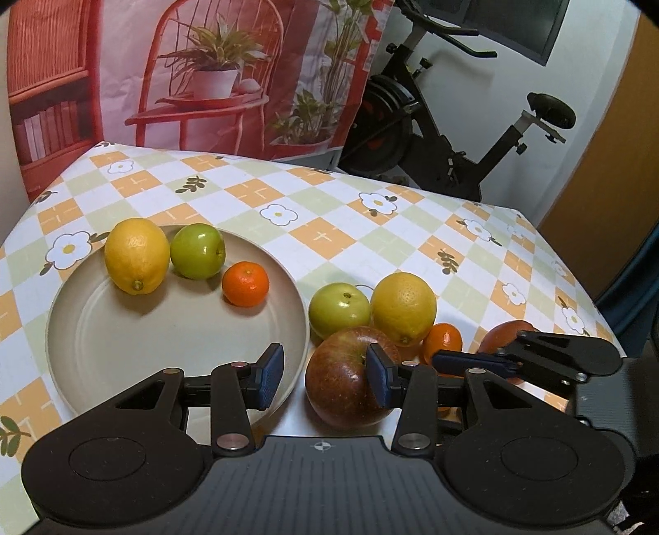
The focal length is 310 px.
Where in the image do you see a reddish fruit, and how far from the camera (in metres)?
(505, 336), 0.233 metres

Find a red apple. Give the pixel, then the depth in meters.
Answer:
[341, 382], 0.152 meters

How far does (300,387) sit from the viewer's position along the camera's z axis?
8.25 inches

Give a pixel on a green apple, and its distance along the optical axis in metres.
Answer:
(197, 250), 0.222 metres

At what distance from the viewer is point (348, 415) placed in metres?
0.151

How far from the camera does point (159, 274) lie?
205mm

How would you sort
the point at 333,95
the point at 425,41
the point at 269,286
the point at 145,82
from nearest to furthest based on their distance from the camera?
the point at 269,286 < the point at 145,82 < the point at 333,95 < the point at 425,41

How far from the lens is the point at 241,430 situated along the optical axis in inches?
2.58

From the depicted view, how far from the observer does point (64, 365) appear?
0.146 meters

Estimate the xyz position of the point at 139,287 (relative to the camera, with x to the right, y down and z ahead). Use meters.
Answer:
(-0.130, 0.006, 0.190)

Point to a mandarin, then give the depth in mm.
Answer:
(442, 340), 236 mm

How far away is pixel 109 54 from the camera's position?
1.277 feet

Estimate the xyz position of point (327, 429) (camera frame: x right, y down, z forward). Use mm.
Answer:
(3, 102, 191)

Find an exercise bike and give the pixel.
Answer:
[431, 136]

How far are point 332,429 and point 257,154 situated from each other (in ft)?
3.169

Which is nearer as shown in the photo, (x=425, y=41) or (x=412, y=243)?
(x=412, y=243)

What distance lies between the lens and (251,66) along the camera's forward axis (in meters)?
0.702

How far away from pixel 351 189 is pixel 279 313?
26.6 cm

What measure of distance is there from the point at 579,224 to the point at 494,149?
1.600ft

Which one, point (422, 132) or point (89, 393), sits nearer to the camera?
point (89, 393)

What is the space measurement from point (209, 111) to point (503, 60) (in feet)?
4.222

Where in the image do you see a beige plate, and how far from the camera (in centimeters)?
[122,350], 18.1 centimeters

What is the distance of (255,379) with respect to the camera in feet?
0.343
